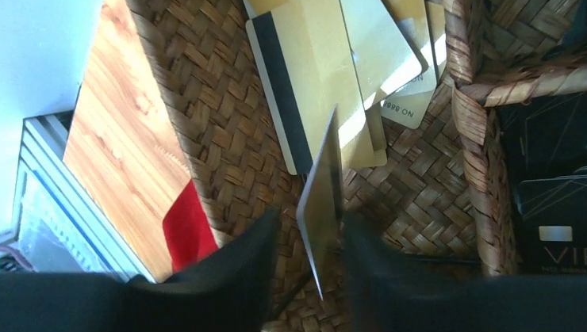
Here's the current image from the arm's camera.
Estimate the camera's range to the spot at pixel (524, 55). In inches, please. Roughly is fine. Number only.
5

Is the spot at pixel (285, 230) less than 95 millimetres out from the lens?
no

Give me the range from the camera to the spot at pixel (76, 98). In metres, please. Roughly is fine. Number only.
0.40

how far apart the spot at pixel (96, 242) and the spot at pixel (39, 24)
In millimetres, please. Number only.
235

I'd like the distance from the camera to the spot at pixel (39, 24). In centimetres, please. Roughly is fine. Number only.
29

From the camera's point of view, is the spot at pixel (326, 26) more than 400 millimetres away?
no

